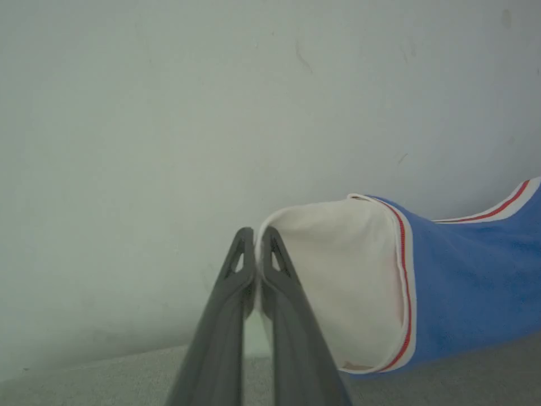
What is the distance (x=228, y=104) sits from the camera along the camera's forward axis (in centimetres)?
25.3

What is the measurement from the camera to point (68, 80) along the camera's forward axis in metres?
0.224

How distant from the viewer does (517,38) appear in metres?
0.259

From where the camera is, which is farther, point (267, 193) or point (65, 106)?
point (267, 193)

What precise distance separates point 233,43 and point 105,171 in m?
0.170

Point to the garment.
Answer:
[500, 270]

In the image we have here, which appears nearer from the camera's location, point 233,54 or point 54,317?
point 233,54

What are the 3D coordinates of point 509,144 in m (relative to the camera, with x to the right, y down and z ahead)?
(0.278, -0.069, 0.320)

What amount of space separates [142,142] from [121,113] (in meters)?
0.031

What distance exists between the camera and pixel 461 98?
28.3 cm

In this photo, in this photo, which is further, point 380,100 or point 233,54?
point 380,100

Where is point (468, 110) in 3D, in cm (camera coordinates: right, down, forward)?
(20.9, -9.8, 29.1)

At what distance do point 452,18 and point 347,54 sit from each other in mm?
101

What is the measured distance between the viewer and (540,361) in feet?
0.770

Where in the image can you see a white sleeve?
[342, 282]

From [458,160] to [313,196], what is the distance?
17.4 centimetres

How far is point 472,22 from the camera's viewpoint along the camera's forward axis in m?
0.246

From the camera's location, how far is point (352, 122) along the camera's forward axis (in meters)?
0.279

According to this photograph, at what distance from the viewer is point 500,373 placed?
0.229 m
